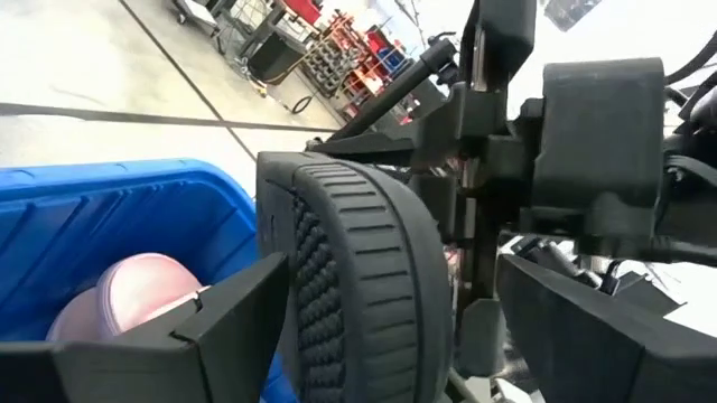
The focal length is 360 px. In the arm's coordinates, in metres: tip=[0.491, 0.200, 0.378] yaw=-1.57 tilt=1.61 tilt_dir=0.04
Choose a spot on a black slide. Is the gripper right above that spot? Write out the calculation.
Black slide: pixel (366, 339)
Going straight down, the gripper lands at: (293, 354)
Gap right in the image ~ -0.005 m (as if seen from straight overhead; perspective puts the point's pixel right of the landing spot)
Gap up in the image ~ -0.032 m (as if seen from straight overhead; perspective puts the point's pixel above the landing spot)
Image right, in the arm's axes = (cos(yaw), sin(yaw)) = (cos(-1.57), sin(-1.57)) = (0.001, -1.000)
Image up, in the arm's axes = (-sin(yaw), cos(yaw)) = (1.000, 0.001)
Move = gap right * image right + gap up * image up = -0.005 * (0.001, -1.000) + (-0.032) * (1.000, 0.001) = (-0.032, 0.005) m
New position = tip + move = (0.491, 0.200) + (-0.032, 0.005) = (0.459, 0.205) m
Length of the move = sqrt((-0.032)**2 + 0.005**2) = 0.032 m
Lined up (within 0.02 m)? 0.032 >= 0.02, so no
